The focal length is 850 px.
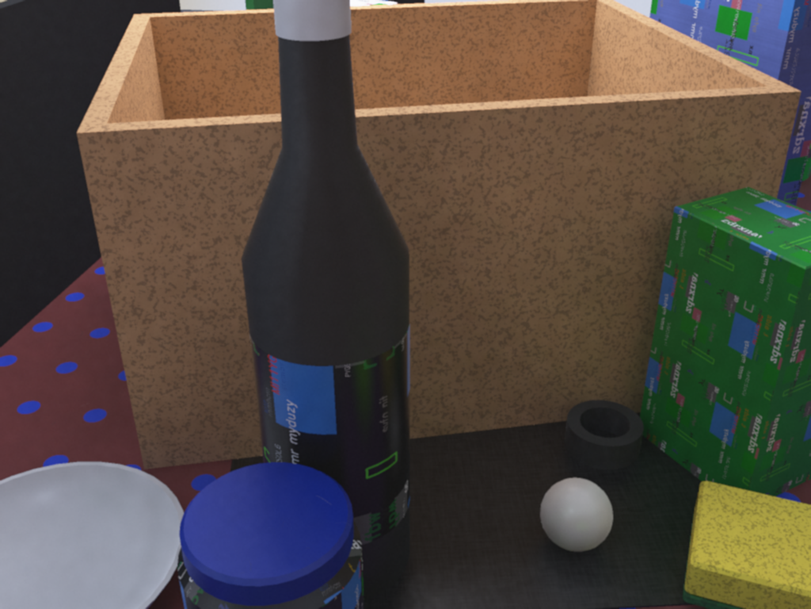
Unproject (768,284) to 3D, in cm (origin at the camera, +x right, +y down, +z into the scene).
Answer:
(19.0, -1.1, 44.6)

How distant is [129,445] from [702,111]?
413mm

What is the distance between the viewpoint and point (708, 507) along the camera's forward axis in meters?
0.469

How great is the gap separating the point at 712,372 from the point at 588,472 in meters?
0.100

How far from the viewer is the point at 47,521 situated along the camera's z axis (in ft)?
1.616

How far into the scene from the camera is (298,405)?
0.387 m

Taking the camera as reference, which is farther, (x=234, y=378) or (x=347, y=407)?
(x=234, y=378)

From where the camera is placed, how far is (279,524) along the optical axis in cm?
35.8

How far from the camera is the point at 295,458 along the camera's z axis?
404mm

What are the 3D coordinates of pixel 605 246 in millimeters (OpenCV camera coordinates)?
(122, -35, 520)

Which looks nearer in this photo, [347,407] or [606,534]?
[347,407]

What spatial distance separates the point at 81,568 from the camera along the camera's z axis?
1.532ft

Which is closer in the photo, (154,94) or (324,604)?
(324,604)

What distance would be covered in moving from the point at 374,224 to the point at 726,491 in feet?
0.871

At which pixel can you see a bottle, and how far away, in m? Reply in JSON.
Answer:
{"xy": [332, 295], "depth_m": 0.357}

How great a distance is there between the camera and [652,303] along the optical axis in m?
0.547

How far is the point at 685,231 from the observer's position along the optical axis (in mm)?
488

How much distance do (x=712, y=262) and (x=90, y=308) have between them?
501 millimetres

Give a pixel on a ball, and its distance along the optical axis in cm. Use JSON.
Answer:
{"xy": [576, 515], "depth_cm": 45.8}
